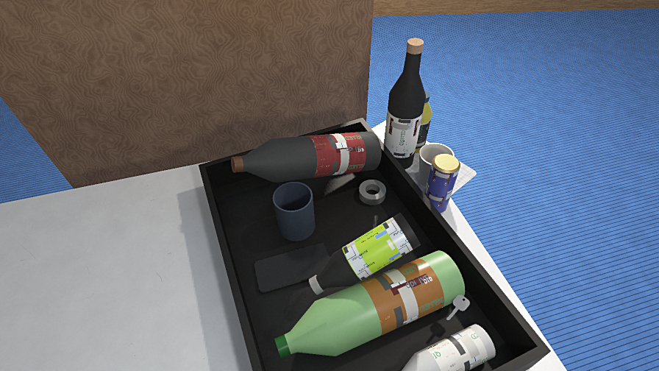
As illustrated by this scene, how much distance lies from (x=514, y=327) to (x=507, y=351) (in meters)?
0.06

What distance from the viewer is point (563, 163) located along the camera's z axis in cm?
212.8

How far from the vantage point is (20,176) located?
216.6 cm

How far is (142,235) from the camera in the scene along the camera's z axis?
77.4cm

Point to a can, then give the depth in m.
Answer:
[442,180], 0.709 m

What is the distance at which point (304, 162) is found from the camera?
0.72 m

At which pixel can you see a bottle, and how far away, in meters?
(311,156), 0.723 meters

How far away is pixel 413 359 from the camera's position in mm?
551

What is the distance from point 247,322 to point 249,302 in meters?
0.10

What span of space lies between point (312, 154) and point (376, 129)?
1.047 feet

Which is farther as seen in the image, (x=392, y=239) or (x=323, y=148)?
(x=323, y=148)

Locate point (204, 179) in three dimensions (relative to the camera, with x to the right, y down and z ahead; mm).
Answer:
(-264, -13, 773)

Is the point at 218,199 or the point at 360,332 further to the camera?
the point at 218,199

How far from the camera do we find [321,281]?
23.91 inches

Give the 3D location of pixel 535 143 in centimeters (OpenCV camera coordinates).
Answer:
(126.4, -25.9, 225.4)

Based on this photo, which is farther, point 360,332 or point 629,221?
point 629,221

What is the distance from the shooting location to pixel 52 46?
2.940ft

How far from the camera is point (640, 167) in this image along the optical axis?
2.09 m

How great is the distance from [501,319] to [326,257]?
317 mm

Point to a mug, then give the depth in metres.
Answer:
(298, 219), 0.698 metres
